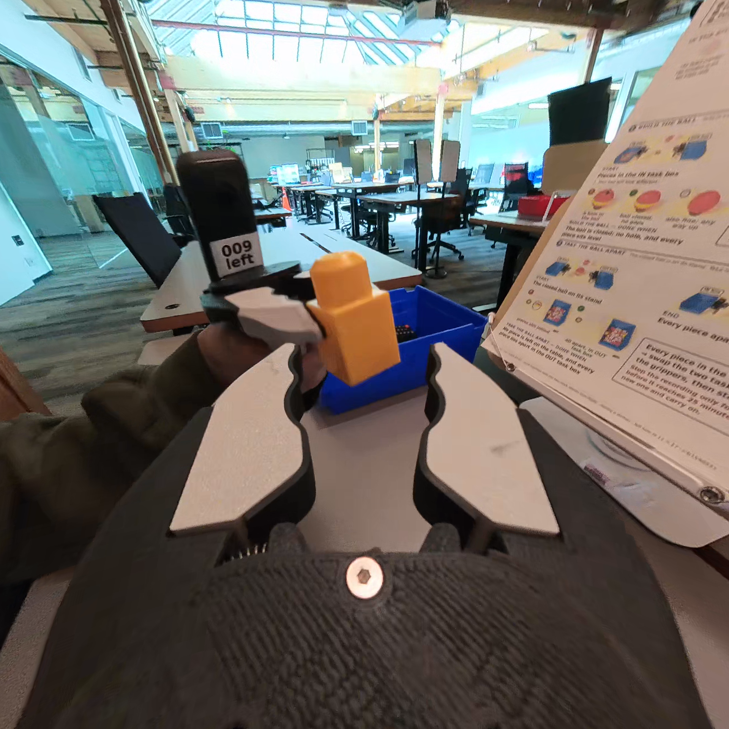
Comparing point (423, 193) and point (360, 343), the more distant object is point (423, 193).
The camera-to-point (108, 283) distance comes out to 3.8 metres.
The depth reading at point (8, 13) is 3.5 metres.
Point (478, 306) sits 2.6 metres from the camera.
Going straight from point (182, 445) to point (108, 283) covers 5.0 metres.
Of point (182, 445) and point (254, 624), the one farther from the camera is point (182, 445).
